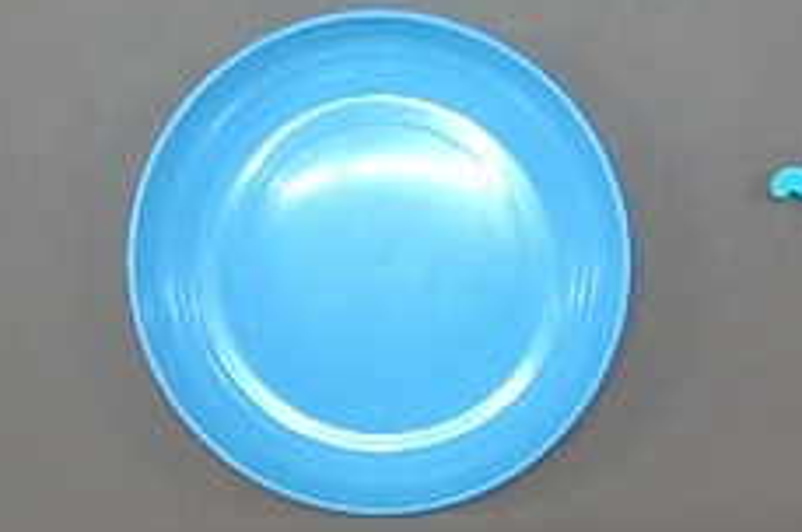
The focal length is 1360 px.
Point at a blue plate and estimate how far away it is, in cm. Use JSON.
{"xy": [383, 260], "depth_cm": 55.0}
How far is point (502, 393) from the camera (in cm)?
55.5
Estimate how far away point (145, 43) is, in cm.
54.5
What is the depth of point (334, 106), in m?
0.54
